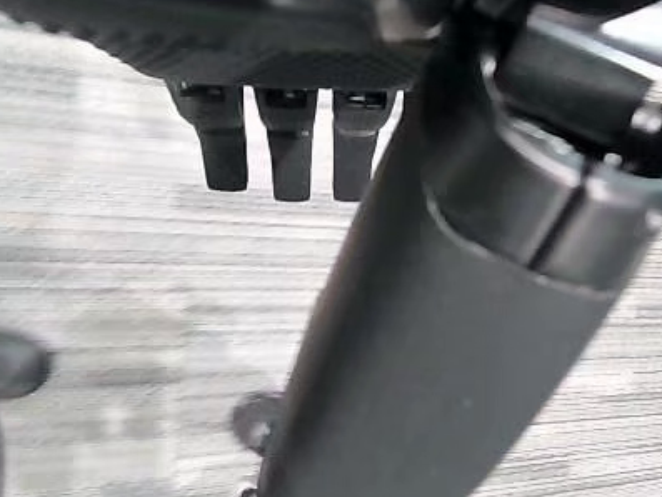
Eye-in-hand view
Operator: Check whether the distance from the camera to the spot at <17, 34> exceeds 300 mm. Answer in JSON.
Robot: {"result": true}
Operator: Camera-to-spot at <165, 351> range in millimeters? Answer in JSON.
Robot: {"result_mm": 537}
Operator: How far away does the spot at <65, 194> sit from the point where this was shot in millimeters? Answer in JSON.
Robot: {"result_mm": 503}
Operator: Camera distance of the spot at <199, 436> in millimeters? Answer in JSON.
Robot: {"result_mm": 549}
Operator: 33 mm — is the spot at <247, 42> closer than that to the camera? Answer in JSON.
Robot: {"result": false}
